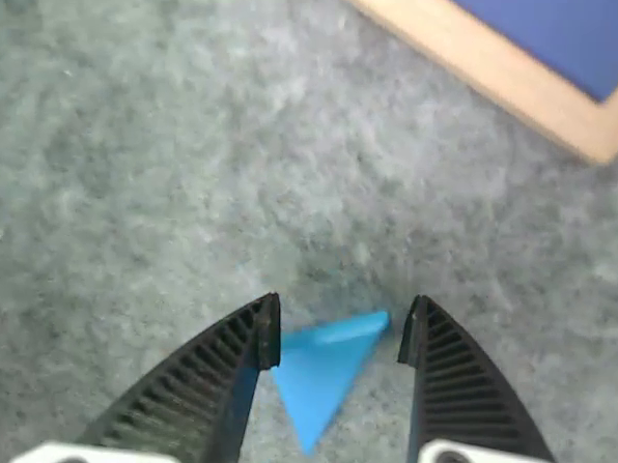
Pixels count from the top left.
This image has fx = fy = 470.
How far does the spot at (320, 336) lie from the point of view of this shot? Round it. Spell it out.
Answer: five inches
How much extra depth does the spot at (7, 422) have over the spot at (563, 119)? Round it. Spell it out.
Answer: two inches
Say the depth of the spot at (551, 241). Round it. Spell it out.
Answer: five inches
